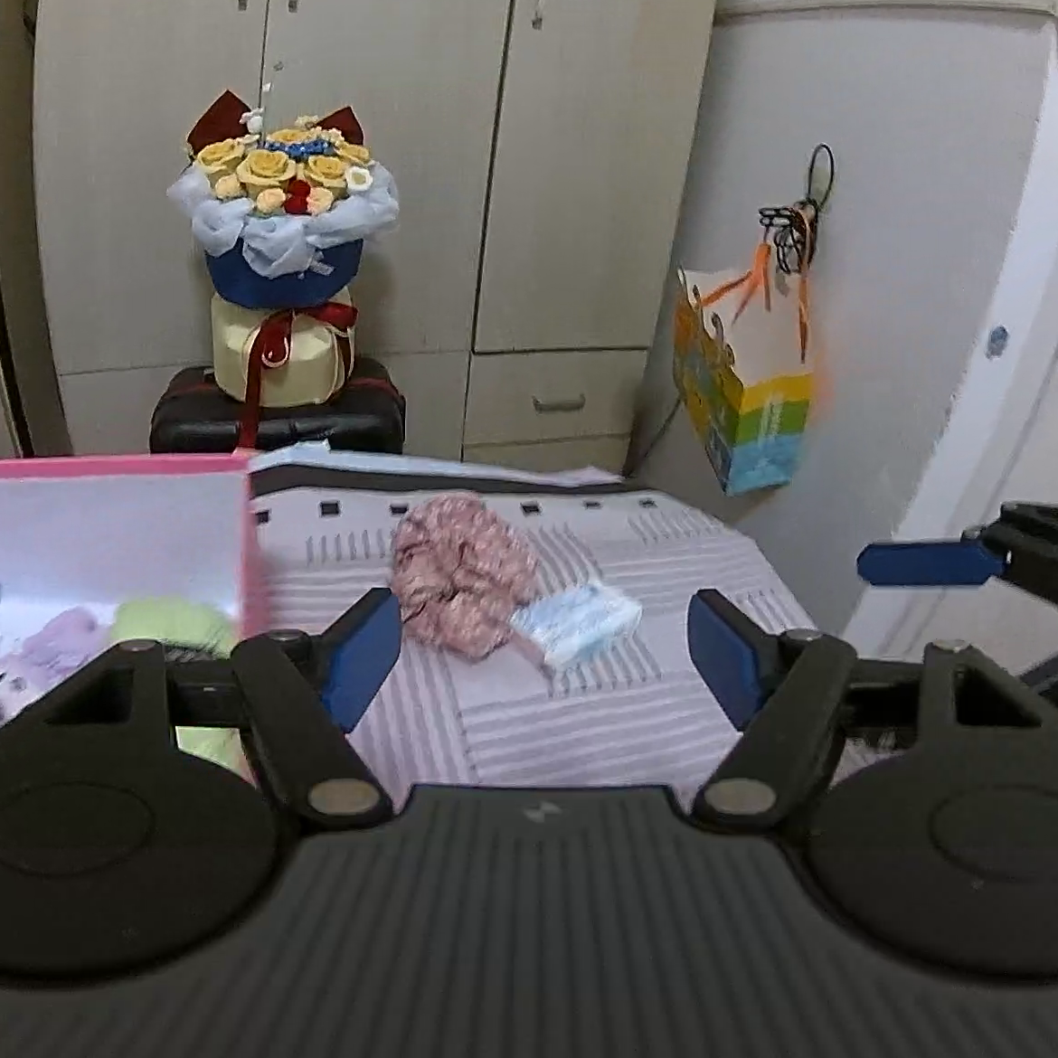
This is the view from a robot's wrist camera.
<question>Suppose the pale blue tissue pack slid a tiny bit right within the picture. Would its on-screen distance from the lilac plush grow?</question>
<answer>Yes</answer>
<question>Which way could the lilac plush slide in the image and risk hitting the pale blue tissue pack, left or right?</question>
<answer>Right</answer>
